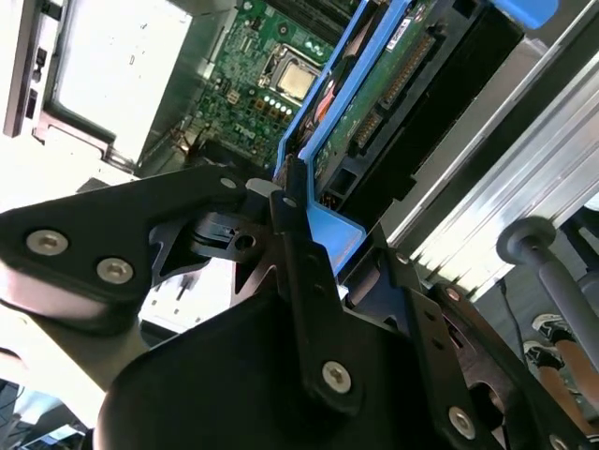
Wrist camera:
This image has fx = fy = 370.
- I want to know how far the surface at (197, 152) is from the surface at (128, 62). [inches] Round it.
- roughly 4 in
- Which is nearer to the camera, would you say: the surface at (477, 392) or the surface at (197, 152)?
- the surface at (477, 392)
- Estimate, in the real 3D scene, the distance from the surface at (239, 309) to the surface at (357, 100). [inches] Round it.
- roughly 4 in
- How far does the camera sit from the surface at (357, 100) in inches? Round it.
- roughly 6 in
- what depth is the surface at (128, 62) at
[inches] Round it.
- roughly 11 in
